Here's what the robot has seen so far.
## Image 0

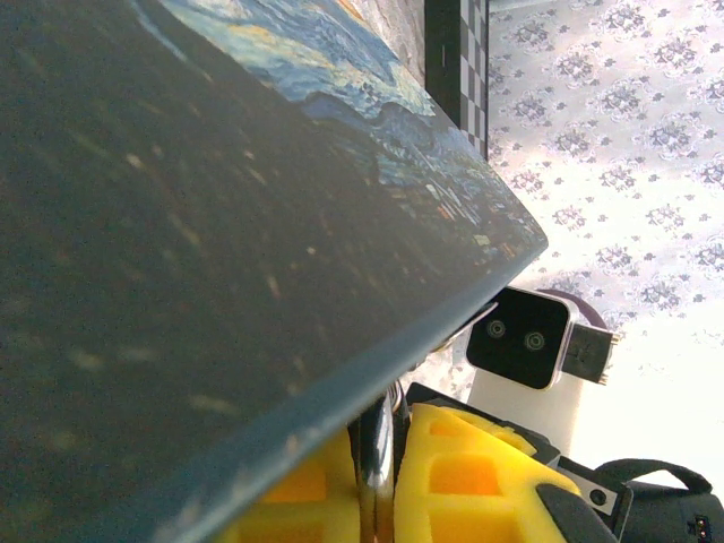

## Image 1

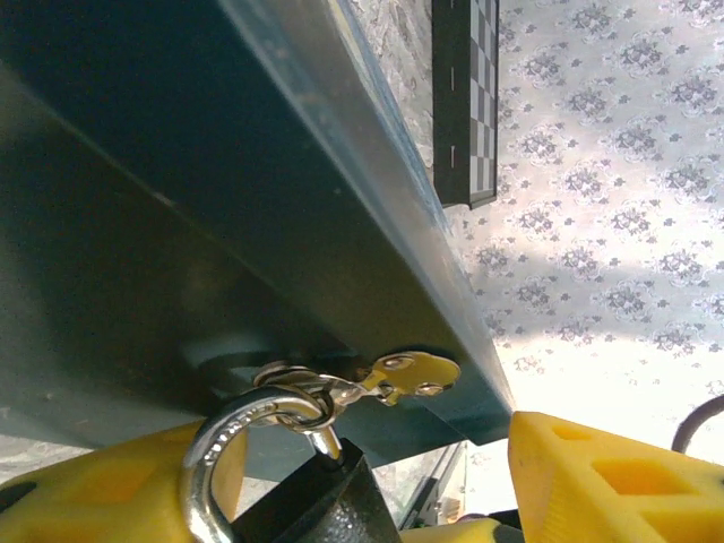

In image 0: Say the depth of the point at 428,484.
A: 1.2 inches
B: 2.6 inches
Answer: B
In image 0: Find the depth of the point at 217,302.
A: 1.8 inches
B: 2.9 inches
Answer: A
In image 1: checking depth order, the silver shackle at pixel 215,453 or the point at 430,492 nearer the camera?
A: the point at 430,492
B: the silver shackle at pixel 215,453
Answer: B
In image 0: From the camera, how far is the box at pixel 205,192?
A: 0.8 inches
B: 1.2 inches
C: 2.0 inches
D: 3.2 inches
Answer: C
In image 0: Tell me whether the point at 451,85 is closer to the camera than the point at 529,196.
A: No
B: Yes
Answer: B
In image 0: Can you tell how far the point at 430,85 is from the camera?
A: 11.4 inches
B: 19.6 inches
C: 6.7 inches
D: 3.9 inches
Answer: B
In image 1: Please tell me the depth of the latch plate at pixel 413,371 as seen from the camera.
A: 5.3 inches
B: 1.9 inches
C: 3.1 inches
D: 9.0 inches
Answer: C
